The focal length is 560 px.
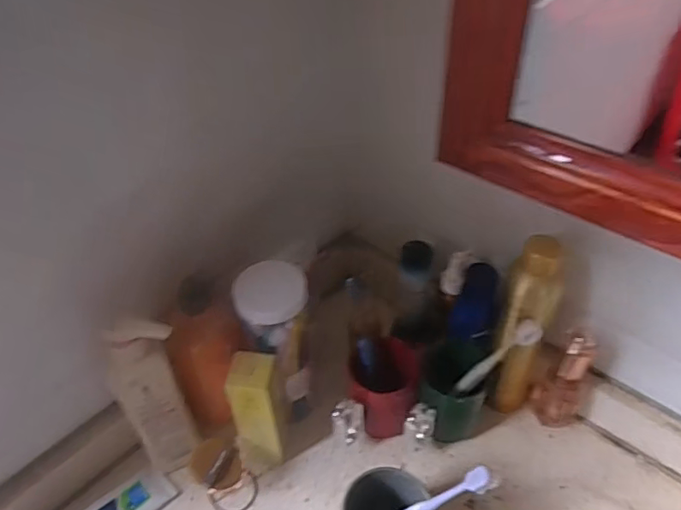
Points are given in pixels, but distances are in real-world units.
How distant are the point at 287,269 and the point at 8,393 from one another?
1.342 ft

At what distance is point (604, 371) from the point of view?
599mm

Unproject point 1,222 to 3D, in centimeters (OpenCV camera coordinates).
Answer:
(-38.2, -3.6, 60.9)

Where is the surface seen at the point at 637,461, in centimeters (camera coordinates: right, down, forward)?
(31.3, 21.8, 60.1)

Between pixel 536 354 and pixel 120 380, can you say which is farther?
pixel 536 354

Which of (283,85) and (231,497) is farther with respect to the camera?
(283,85)

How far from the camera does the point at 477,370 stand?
0.584 meters

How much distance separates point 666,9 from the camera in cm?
214.3

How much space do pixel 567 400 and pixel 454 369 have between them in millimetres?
118

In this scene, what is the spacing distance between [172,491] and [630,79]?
2300mm

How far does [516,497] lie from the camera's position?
1.909 feet

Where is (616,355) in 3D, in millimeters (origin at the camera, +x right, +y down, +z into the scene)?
(285, 104, 589)

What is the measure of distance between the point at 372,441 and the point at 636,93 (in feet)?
6.980

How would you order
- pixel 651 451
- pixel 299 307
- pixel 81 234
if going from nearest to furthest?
pixel 299 307 → pixel 651 451 → pixel 81 234

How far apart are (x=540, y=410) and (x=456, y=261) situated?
0.184m

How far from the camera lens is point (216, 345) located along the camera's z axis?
1.788 feet

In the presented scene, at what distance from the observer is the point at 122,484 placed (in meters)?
0.580

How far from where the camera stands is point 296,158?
0.899m

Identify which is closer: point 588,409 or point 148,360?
point 148,360

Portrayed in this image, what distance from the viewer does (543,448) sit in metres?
0.608

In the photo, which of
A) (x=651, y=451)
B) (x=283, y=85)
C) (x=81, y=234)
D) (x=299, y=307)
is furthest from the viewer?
(x=283, y=85)

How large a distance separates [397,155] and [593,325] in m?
0.327

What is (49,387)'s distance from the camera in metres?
0.713
